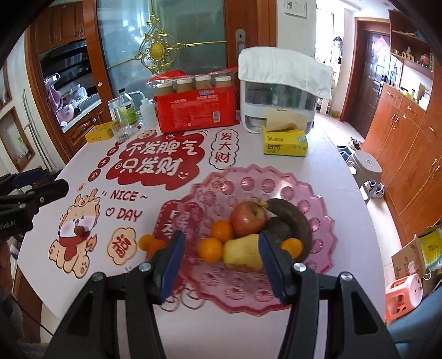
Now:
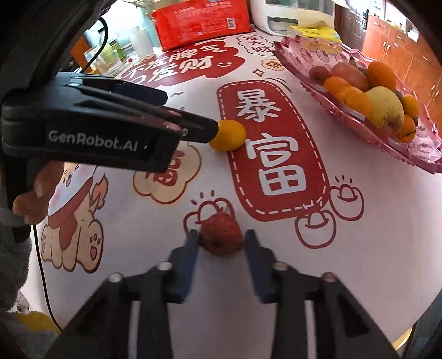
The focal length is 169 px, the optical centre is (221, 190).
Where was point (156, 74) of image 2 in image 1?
[143, 164]
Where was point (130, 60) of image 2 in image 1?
[139, 127]
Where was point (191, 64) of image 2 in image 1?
[165, 165]
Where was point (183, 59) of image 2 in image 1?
[165, 154]
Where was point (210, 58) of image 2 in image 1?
[180, 162]
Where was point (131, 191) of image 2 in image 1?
[105, 251]
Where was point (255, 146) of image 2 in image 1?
hidden
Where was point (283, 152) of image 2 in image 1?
hidden
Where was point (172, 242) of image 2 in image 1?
hidden
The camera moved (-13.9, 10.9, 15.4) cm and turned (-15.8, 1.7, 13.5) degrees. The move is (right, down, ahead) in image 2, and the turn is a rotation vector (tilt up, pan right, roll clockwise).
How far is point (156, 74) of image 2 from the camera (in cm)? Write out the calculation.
In image 1: (143, 164)
Lens distortion: too large to triangulate
Estimated depth: about 28.5 cm
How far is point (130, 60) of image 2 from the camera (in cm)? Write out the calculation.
In image 1: (139, 127)
Lens distortion: too large to triangulate
Estimated depth: about 40.2 cm
